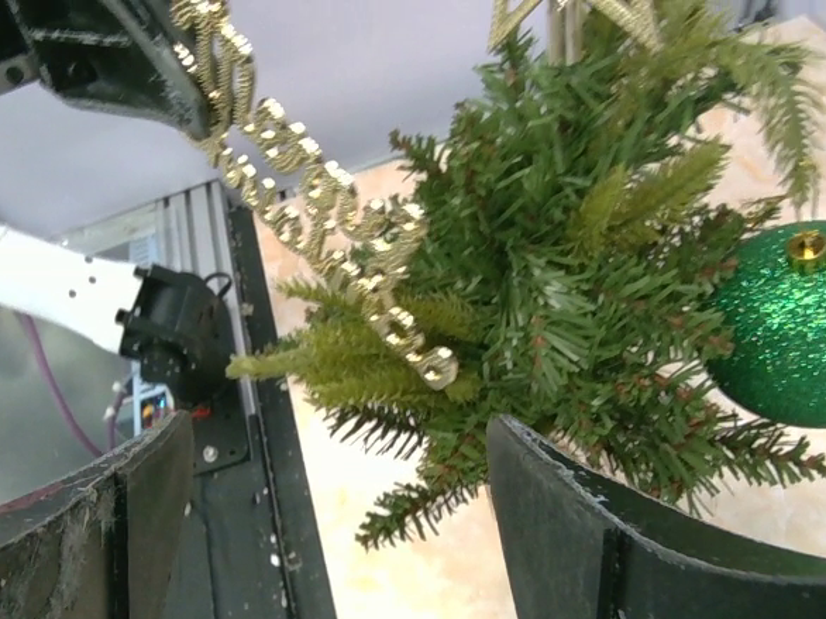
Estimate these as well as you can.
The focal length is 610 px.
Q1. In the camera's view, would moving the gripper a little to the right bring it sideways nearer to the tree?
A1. yes

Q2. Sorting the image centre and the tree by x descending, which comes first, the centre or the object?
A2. the object

